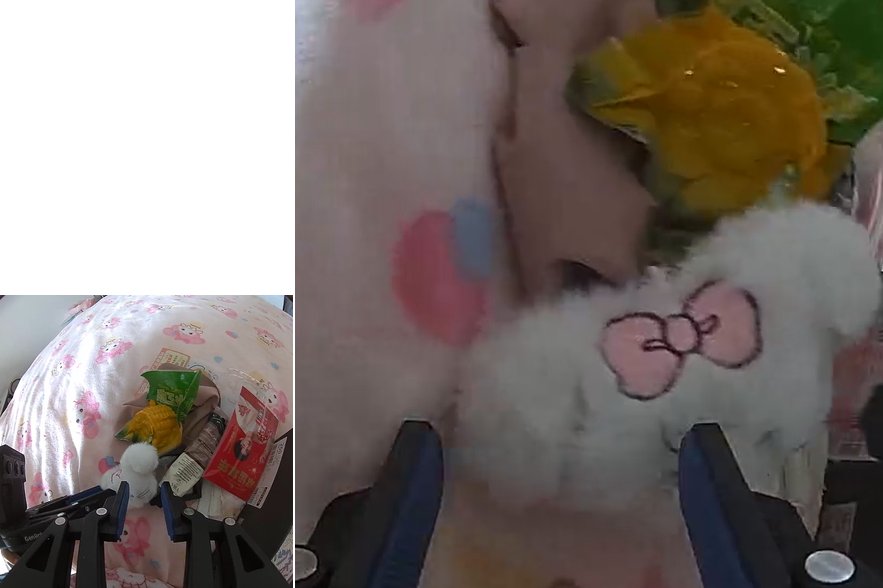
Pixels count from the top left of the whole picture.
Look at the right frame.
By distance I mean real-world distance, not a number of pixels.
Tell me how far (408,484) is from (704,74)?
11.6 cm

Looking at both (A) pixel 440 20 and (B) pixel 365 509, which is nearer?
(B) pixel 365 509

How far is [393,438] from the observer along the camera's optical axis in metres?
0.109

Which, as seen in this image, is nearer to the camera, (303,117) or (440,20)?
(303,117)

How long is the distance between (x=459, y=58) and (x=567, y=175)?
0.033 m

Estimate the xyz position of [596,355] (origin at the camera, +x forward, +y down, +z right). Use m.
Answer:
(0.124, 0.012, 0.002)

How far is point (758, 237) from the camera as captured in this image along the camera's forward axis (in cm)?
13.9

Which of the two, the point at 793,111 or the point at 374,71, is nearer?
the point at 374,71

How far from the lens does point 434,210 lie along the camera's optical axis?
116 mm

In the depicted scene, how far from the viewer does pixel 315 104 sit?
0.096m

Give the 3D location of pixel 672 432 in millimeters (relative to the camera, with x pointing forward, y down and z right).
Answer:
(124, 27, 16)

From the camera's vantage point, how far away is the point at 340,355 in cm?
10.2

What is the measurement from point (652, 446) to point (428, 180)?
2.56 inches

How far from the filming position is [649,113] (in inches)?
5.95

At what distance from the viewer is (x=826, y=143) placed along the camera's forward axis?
0.182 meters

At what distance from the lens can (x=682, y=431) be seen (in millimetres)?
125

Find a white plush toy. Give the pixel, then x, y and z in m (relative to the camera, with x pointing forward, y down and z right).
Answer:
(655, 368), at (0.126, 0.014, 0.013)

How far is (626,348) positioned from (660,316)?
0.034ft
